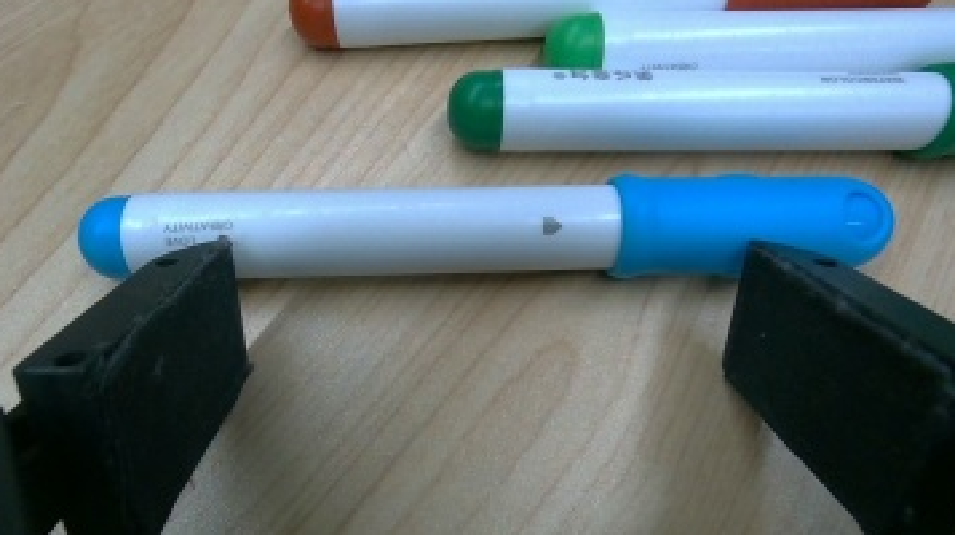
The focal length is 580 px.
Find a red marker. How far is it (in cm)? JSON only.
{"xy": [359, 6], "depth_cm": 11.5}
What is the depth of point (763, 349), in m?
0.081
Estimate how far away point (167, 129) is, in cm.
11.9
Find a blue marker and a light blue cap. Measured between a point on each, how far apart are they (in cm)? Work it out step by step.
Blue marker: pixel (635, 226), depth ≈ 9.3 cm
Light blue cap: pixel (694, 218), depth ≈ 9.3 cm
Gap in the image plane ≈ 1.0 cm
Depth gap = 9.3 - 9.3 = 0.0 cm
Straight-line distance = sqrt(gap in the image plane^2 + depth gap^2) = sqrt(1.0^2 + 0.0^2) = 1.0 cm
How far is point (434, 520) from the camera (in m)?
0.089
